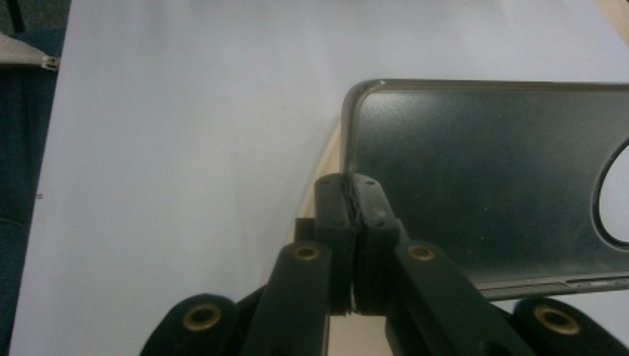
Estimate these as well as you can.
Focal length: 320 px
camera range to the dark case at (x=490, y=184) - 13.1 centimetres.
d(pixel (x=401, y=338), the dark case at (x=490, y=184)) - 8.8 centimetres.
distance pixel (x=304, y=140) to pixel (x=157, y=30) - 13.9 centimetres.
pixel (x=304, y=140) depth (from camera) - 21.9 centimetres.
